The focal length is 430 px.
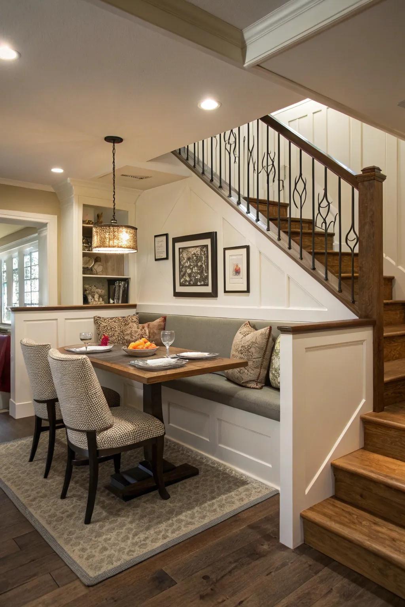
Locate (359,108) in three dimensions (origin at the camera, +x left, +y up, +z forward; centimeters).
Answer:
(-105, 130, 290)

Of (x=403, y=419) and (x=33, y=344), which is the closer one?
(x=403, y=419)

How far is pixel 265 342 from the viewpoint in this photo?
3.19 meters

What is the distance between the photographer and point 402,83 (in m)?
2.54

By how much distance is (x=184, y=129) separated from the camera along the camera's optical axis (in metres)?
3.39

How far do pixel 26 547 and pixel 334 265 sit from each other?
10.0 ft

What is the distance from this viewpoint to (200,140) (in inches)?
144

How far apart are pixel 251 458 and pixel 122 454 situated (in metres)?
1.08

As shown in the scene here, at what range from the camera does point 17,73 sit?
8.07ft

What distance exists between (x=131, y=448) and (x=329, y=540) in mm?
1161

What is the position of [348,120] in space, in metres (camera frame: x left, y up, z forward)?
(-1.50, 1.88, 4.44)

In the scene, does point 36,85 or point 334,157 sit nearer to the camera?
point 36,85

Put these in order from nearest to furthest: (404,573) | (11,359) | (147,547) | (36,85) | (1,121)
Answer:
(404,573), (147,547), (36,85), (1,121), (11,359)

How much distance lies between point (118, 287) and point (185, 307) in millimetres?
1286

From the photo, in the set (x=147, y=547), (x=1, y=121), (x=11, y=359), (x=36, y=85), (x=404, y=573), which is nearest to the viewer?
(x=404, y=573)

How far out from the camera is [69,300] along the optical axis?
5215 mm

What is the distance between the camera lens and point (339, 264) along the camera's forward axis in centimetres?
305

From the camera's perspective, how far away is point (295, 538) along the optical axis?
7.21ft

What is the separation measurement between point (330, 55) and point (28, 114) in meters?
2.07

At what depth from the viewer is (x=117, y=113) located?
9.98 feet

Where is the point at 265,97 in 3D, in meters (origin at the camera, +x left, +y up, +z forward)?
(-0.41, 1.33, 2.80)

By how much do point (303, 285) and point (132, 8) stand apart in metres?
2.16
